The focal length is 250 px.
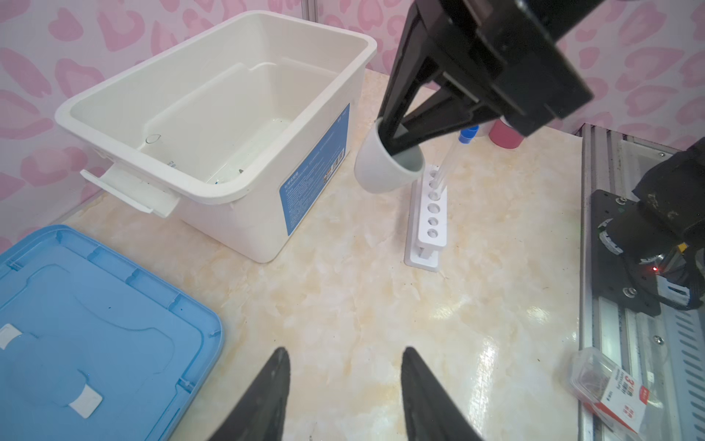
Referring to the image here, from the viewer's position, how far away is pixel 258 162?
21.1 centimetres

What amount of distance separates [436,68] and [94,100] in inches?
13.77

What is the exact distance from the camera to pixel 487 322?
1.022 feet

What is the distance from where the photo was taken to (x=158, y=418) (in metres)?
0.25

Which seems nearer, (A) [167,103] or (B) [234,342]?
(B) [234,342]

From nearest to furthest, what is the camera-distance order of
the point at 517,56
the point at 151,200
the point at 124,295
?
the point at 517,56, the point at 151,200, the point at 124,295

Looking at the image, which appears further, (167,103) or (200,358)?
(167,103)

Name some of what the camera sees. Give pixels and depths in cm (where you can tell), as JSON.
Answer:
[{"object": "white bin", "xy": [213, 191], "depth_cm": 19.2}, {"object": "cup", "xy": [384, 168], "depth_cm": 16.1}, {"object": "six-hole white rack", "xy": [430, 225], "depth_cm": 33.0}, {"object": "pink tape roll", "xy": [503, 133]}]

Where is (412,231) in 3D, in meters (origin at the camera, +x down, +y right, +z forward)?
(0.017, 0.104, 0.367)

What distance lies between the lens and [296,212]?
0.34 m

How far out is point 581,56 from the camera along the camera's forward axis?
0.49 metres

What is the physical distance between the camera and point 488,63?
4.07 inches

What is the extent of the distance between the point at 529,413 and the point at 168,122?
54.7 cm

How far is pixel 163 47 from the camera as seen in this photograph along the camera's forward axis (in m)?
0.44

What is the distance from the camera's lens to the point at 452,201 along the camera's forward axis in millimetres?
419

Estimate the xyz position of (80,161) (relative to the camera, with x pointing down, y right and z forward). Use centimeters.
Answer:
(-8.9, -42.8, 40.1)

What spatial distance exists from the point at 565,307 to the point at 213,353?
1.463ft

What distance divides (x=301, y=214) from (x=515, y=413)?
0.33m
